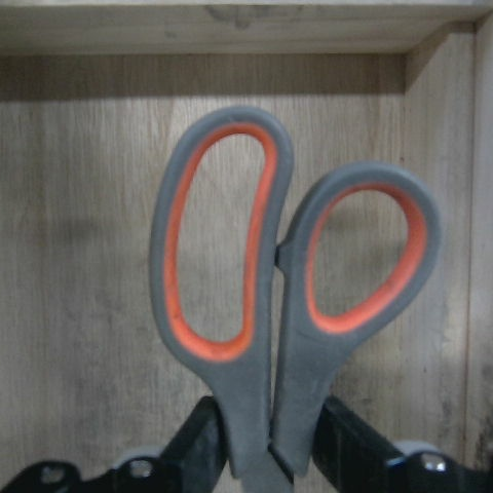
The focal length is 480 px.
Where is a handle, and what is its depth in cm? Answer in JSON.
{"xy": [233, 365], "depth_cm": 12.9}
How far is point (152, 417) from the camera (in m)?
0.210
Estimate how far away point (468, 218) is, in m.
0.174
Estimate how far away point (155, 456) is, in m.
0.115
